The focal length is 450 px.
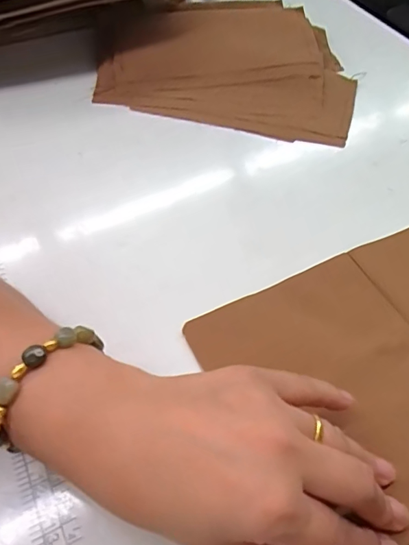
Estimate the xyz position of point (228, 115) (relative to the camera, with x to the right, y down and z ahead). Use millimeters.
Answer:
(23, -150, 437)

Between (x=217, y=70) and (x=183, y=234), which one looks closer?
(x=217, y=70)

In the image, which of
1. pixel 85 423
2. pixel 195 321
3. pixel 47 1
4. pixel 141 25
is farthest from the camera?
pixel 141 25

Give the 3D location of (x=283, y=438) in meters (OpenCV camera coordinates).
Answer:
(0.032, 0.068, 0.182)

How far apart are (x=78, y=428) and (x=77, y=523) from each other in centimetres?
7.1

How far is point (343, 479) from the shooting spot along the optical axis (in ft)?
0.62

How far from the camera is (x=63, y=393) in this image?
0.20 meters

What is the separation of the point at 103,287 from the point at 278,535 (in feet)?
1.36

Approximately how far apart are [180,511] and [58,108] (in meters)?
0.39

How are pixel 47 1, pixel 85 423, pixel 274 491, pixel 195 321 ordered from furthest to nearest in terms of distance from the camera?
pixel 47 1 → pixel 195 321 → pixel 85 423 → pixel 274 491

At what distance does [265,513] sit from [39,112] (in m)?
0.41

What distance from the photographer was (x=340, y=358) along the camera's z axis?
277mm

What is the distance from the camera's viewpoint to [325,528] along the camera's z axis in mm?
182

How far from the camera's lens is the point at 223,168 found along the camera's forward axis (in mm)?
469

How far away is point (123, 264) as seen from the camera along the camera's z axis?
539mm

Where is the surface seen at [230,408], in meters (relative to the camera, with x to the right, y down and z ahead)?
(0.011, 0.059, 0.195)

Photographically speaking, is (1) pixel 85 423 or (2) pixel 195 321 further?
(2) pixel 195 321

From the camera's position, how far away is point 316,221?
1.726ft

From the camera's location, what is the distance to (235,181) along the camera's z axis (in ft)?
1.58

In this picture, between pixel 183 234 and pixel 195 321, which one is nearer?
pixel 195 321

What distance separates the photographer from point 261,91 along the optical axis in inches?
17.68

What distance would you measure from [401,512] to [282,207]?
0.35 metres

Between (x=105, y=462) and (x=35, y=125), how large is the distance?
358 mm
